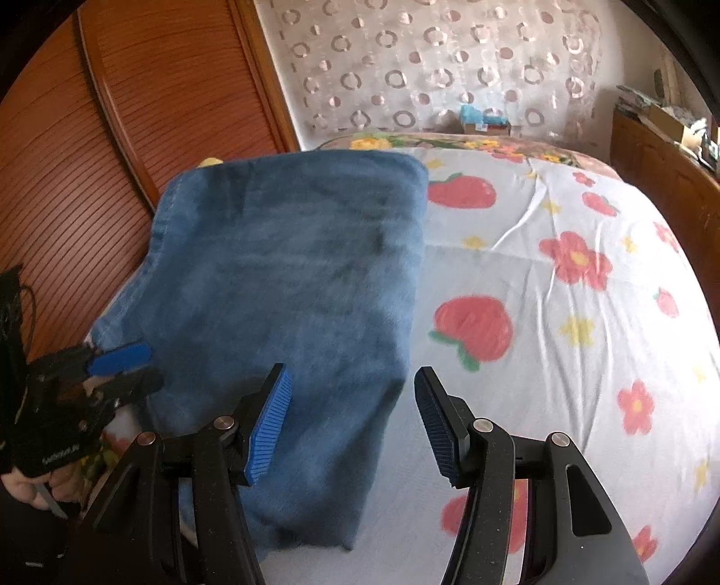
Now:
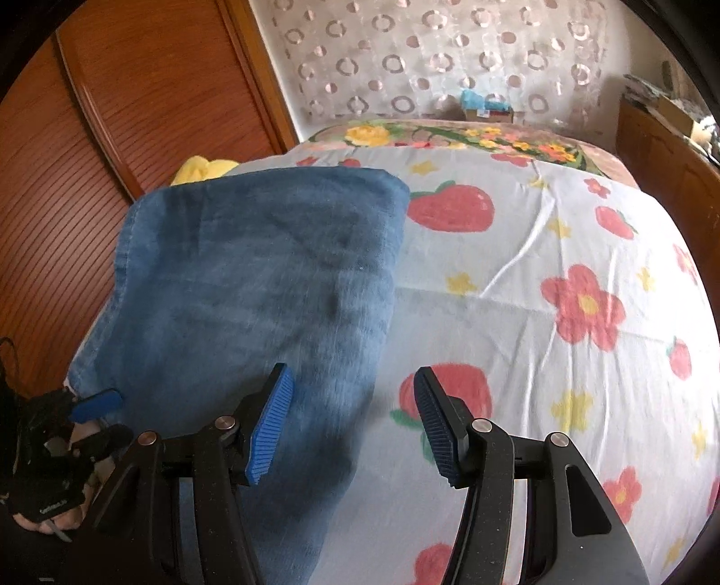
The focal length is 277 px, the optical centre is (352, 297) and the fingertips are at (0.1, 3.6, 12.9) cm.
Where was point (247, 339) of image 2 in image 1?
[301, 274]
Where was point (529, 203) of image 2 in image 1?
[526, 189]
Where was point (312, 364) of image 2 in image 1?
[366, 283]
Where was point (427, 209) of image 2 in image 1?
[441, 193]
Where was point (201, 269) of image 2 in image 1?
[246, 230]
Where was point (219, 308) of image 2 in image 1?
[270, 255]
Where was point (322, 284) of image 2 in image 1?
[368, 229]
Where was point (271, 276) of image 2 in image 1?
[319, 229]
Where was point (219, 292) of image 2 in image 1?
[268, 244]
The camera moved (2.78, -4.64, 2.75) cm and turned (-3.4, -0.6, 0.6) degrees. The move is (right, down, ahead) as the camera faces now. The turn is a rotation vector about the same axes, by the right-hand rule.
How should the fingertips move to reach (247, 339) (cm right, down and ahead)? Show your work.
Same point in image 1: (301, 274)
Lens distortion: small
With the camera's turn undone = (301, 274) rotated by (3.4, 0.6, -0.6) degrees = (303, 258)
Parallax in y = 258 − 339 = -81 px
Pixels from centre = 258 − 297 = -39 px
Depth = (focal length × move down − pixels from centre × move ahead) ÷ parallax = (277 × (-4.64) − (-39) × 2.75) ÷ (-81) = (-1285.28 − (-107.25)) ÷ (-81) = -1178.03 ÷ (-81) = 14.5 cm
Right of the camera ≈ -5.9 cm
Down from the camera ≈ 2.4 cm
Offset = (right, down, depth) − fingertips = (-5.9, 2.4, 14.5) − (0.1, 3.6, 12.9) = (-6.0, -1.2, 1.6) cm
If I closed now, would that point be between the fingertips? no
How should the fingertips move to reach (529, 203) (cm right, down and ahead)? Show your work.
Same point in image 1: (526, 189)
Lens distortion: too large to triangulate
Depth by eye ≈ 19.5 cm
Right of the camera ≈ 15.5 cm
Down from the camera ≈ -8.2 cm
Offset = (right, down, depth) − fingertips = (15.5, -8.2, 19.5) − (0.1, 3.6, 12.9) = (15.4, -11.8, 6.6) cm
If I closed now, would that point be between the fingertips? no
